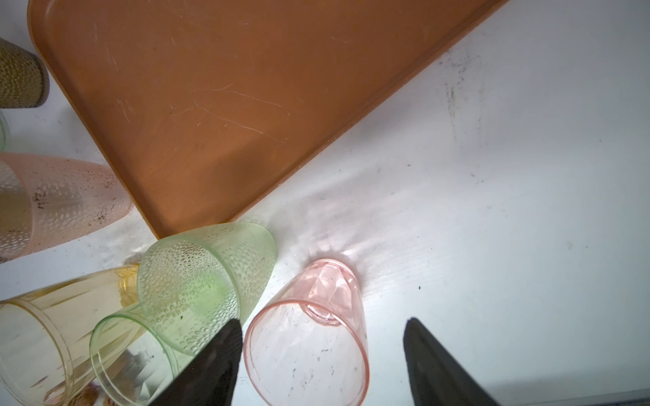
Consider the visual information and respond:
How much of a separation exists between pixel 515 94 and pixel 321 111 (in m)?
0.13

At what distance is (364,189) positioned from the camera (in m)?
0.18

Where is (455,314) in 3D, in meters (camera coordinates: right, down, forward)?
(0.105, 0.086, 0.181)

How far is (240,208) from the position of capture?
20.5 centimetres

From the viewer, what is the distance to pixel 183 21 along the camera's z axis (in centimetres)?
18.9

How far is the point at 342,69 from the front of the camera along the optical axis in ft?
0.55

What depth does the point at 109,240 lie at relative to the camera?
0.25 metres

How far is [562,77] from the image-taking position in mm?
144

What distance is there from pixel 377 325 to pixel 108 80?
32.4cm

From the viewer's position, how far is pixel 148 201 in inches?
8.81

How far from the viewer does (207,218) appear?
8.42 inches

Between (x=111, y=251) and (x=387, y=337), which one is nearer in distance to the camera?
(x=387, y=337)

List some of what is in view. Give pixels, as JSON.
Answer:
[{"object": "smooth pink glass", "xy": [309, 334]}, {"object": "pale green glass", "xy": [196, 274]}]

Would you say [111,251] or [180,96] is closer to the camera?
[180,96]

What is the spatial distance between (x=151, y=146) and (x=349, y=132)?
0.608 feet

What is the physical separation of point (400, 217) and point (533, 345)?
13.4 cm

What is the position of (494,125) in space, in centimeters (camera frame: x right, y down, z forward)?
(11.6, -4.8, 15.6)

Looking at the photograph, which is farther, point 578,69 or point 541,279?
point 541,279
